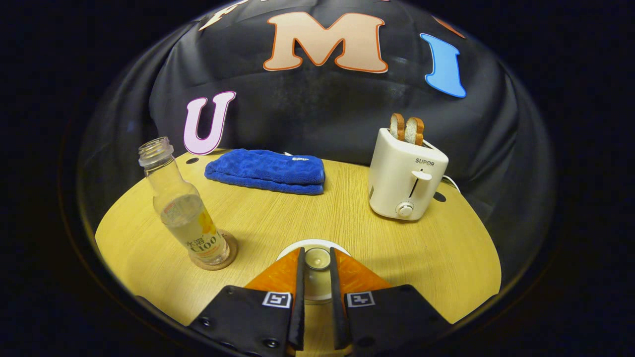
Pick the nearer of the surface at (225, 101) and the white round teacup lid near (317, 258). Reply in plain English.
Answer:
When the surface at (225, 101) and the white round teacup lid near (317, 258) are compared by distance to the camera, the closer is the white round teacup lid near (317, 258).
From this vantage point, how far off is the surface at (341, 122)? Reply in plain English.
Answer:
The distance from the camera to the surface at (341, 122) is 48.8 centimeters.
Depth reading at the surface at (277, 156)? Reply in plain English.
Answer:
The surface at (277, 156) has a depth from the camera of 51.8 centimeters.
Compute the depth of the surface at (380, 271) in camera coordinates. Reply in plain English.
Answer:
From where the picture was taken, the surface at (380, 271) is about 19.8 centimeters away.
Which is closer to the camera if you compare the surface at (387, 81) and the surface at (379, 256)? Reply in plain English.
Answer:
Of the surface at (387, 81) and the surface at (379, 256), the lower depth value goes to the surface at (379, 256).
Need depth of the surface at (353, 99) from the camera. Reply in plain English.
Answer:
In camera coordinates, the surface at (353, 99) has a depth of 43.1 centimeters.
